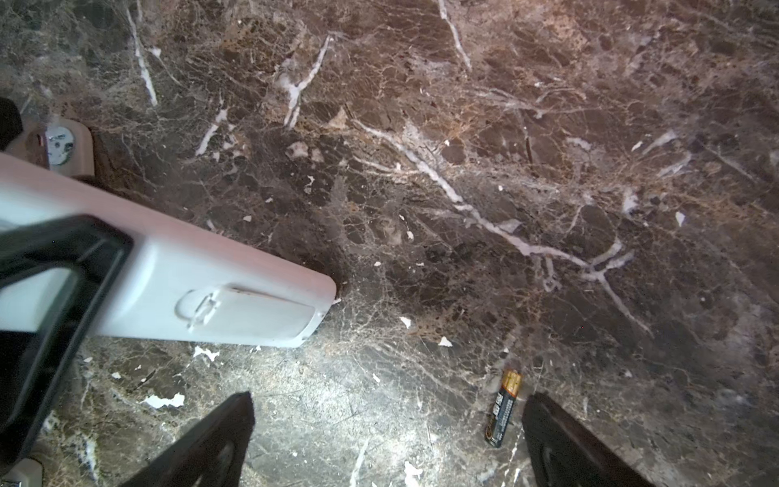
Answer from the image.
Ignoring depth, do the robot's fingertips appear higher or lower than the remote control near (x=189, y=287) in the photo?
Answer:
lower
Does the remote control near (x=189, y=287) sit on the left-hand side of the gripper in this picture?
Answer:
yes
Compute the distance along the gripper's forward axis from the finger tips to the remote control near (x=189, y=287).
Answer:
about 2.9 cm
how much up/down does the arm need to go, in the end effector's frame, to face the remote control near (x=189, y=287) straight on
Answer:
up by 2.8 cm
